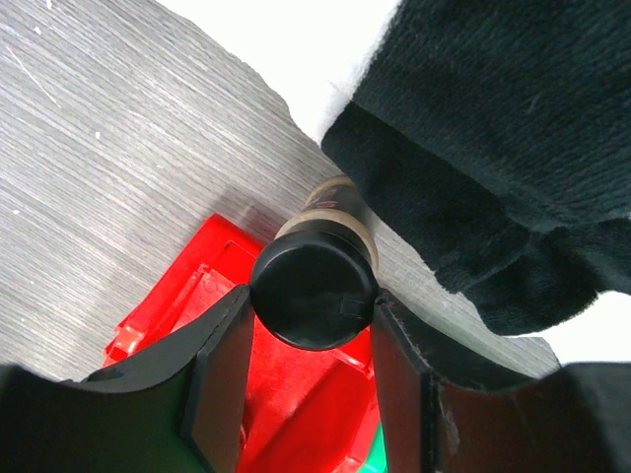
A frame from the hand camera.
Input: Determine whether the spot at pixel (195, 104) is positioned farther from the camera than the spot at pixel (150, 441).
Options: Yes | No
Output: Yes
Input: Determine whether the spot at pixel (60, 214) is positioned farther from the camera than the spot at pixel (398, 414).
Options: No | Yes
Output: Yes
Input: Determine whether the spot at pixel (590, 140) is positioned farther from the camera than the spot at pixel (244, 147).
Options: Yes | No
Output: No
Input: Estimate depth: the spot at pixel (103, 158).
Options: 37mm | 69mm | 233mm | 127mm
Output: 233mm
Input: How far would I have to move to get from the spot at pixel (590, 140) to the spot at pixel (103, 158) in a straight line?
Options: 230mm | 122mm | 433mm | 64mm
Output: 230mm
Input: For the log: distance between the spot at pixel (398, 414) and the spot at pixel (195, 104)?
Options: 184mm | 312mm
Output: 184mm
